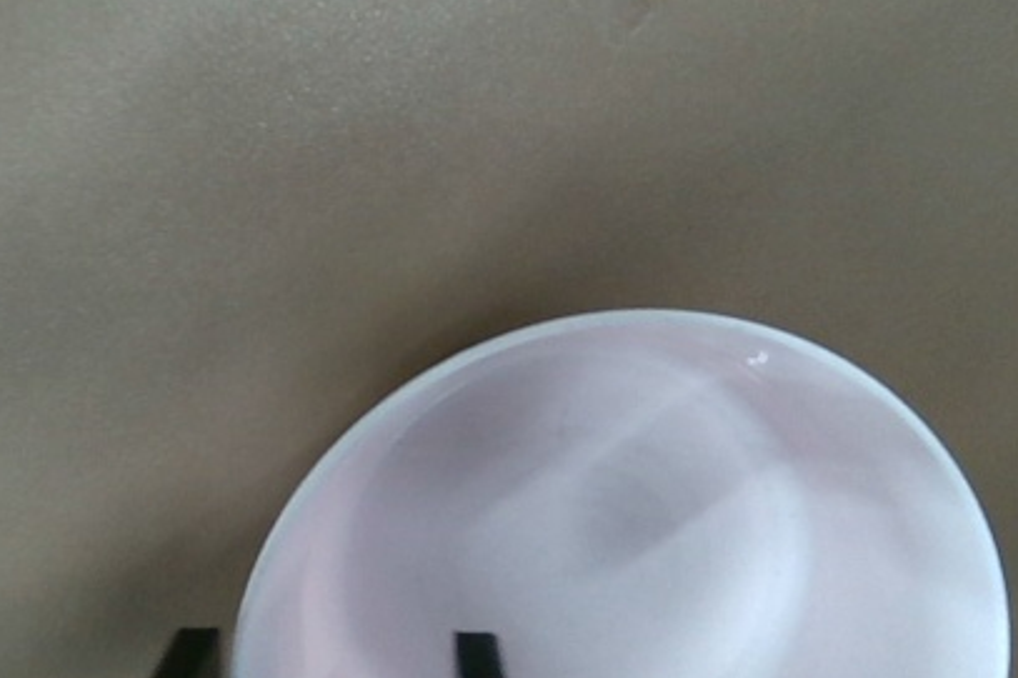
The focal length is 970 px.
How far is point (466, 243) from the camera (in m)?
0.172
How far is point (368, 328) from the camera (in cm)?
17.4
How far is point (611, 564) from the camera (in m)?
0.177
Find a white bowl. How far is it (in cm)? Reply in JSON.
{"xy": [724, 556], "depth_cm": 17.6}
